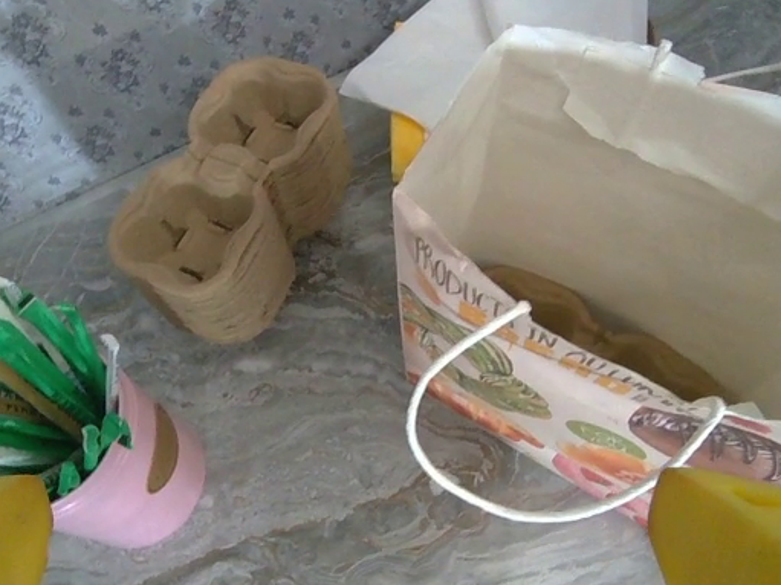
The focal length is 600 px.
As seen in the photo, from the gripper the pink cup is off to the left.
For the bag near [586, 164] versus the pink cup in the camera frame, the vertical direction is up.
The bag near [586, 164], as compared with the pink cup, is found further to the right in the image.
Carrying the brown cardboard cup carrier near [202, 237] to the bag near [586, 164] means a horizontal move to the right in the frame.
